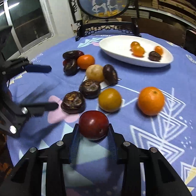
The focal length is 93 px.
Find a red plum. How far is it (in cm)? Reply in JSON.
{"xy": [94, 127], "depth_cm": 10.0}
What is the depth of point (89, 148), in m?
0.118
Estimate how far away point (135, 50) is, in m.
0.223
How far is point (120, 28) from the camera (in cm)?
41.3
